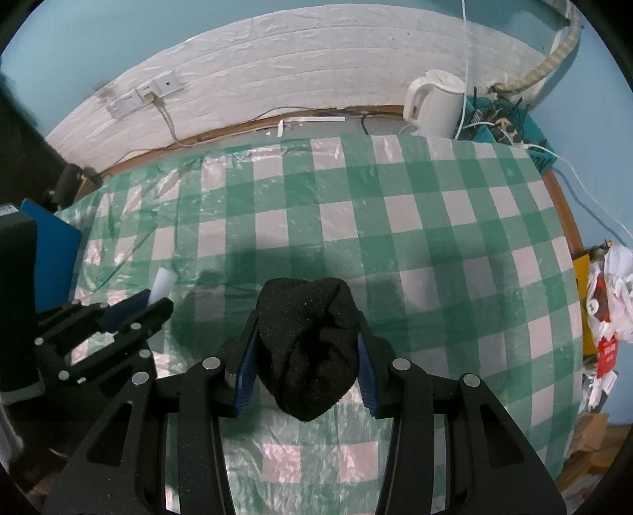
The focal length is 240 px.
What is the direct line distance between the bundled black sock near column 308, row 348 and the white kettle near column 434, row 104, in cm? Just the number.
67.4
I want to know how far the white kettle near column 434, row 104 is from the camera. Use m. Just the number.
0.484
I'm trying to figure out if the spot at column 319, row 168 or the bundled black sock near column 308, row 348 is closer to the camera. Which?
bundled black sock near column 308, row 348
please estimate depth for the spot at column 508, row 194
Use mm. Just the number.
183
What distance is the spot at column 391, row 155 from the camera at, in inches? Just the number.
8.3
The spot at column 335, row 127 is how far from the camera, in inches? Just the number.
28.6
